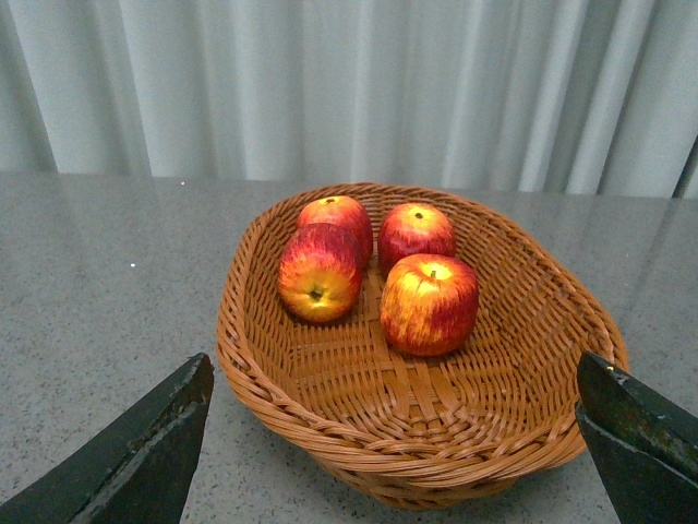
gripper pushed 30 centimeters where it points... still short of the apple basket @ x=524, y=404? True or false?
false
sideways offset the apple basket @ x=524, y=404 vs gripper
10.1 centimeters to the right
